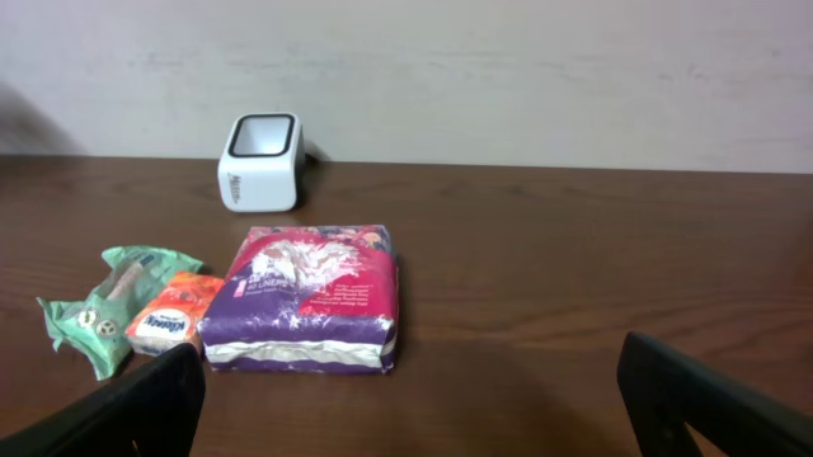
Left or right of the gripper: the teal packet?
left
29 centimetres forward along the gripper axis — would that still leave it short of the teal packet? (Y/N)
N
